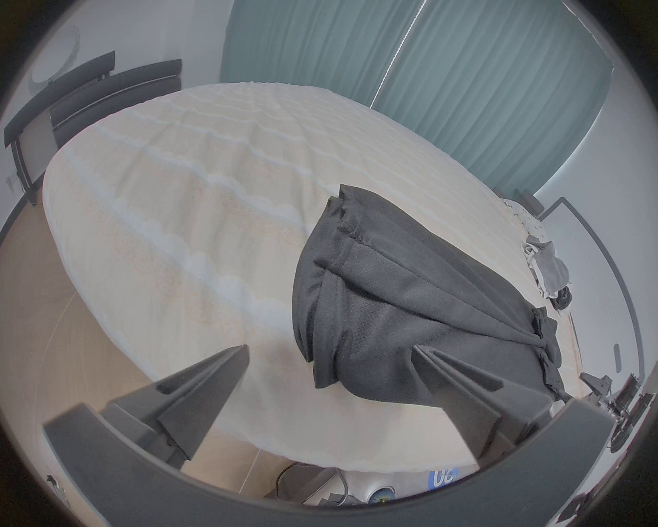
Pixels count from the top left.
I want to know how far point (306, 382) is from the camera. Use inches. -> Point (306, 382) sits about 3 inches away.
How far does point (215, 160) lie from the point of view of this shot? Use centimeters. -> Point (215, 160) sits about 15 centimeters away.
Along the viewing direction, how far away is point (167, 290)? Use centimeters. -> It's 8 centimeters away.
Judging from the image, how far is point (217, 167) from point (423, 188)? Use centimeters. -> About 34 centimeters apart.
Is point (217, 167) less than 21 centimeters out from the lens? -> yes
